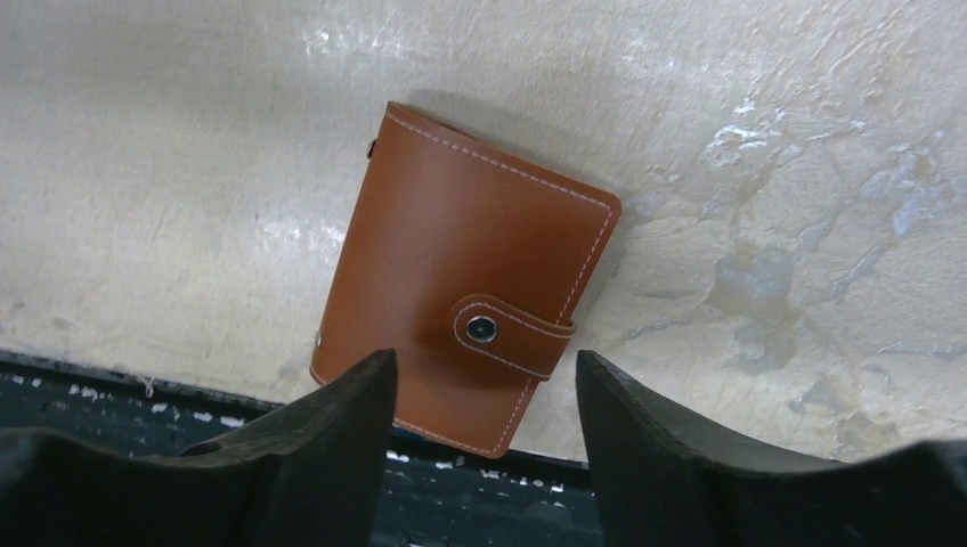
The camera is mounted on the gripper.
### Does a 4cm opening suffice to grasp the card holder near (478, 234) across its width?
No

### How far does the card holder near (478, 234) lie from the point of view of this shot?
Roughly 150mm

